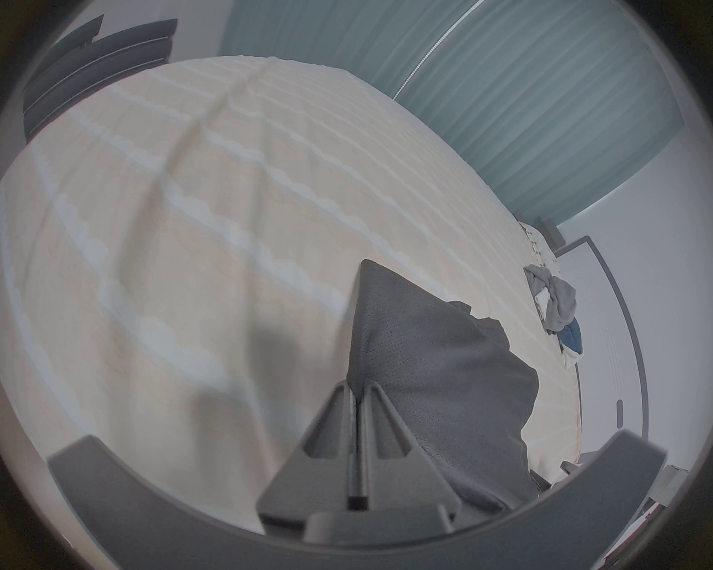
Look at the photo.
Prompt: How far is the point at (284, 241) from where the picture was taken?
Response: 13 cm or so.

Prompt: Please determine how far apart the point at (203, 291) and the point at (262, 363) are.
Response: Straight line: 5 cm.

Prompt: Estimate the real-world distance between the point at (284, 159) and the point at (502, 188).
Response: Roughly 173 cm.

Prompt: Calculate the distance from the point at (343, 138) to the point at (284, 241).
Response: That's roughly 21 cm.

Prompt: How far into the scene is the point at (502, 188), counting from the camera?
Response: Its depth is about 118 cm.

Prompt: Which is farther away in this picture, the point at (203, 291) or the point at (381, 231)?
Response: The more distant is the point at (381, 231).

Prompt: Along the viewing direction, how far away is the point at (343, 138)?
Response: 23 cm, roughly.

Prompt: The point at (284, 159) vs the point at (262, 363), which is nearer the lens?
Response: the point at (262, 363)

